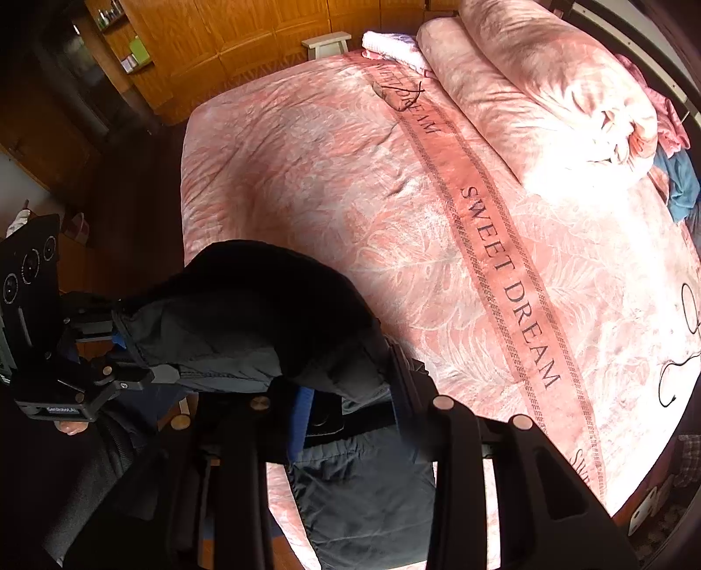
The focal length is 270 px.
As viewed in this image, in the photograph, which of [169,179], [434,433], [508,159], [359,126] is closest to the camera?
[434,433]

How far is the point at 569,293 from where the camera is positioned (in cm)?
40.4

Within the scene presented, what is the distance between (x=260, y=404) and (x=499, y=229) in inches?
20.20

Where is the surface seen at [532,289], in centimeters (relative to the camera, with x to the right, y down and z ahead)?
(33.2, 0.3, 41.5)

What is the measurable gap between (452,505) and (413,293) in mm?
404

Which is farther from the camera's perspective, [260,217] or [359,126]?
[359,126]

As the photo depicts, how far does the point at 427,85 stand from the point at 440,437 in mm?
844

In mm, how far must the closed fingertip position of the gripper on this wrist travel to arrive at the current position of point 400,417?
55

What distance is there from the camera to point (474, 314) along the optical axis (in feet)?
1.353

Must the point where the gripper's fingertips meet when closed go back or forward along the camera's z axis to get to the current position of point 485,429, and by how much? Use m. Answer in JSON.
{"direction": "back", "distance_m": 0.063}

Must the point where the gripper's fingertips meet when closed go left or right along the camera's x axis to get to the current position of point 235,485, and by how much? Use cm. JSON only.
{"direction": "left", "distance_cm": 2.8}

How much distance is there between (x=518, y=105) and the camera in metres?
0.394

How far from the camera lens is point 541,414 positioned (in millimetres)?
345

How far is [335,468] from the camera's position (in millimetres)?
312

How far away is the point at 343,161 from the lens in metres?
0.524

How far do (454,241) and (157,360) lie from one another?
461 millimetres

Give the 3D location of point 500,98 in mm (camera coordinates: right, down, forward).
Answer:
(329, -420, 420)

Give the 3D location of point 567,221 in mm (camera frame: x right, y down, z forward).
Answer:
(486, -148, 450)

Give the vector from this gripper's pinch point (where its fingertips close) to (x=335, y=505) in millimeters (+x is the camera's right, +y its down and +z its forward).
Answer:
(-24, 275, 162)

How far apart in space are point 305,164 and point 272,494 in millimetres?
637

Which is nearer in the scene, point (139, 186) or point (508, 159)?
point (508, 159)

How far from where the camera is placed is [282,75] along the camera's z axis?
69.6 centimetres

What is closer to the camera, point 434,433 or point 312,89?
point 434,433

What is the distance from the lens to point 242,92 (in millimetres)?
683

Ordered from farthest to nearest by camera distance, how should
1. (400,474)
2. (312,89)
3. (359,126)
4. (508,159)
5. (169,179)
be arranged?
(169,179), (312,89), (359,126), (508,159), (400,474)

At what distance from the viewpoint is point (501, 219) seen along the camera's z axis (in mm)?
461

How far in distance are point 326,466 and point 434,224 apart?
1.429ft
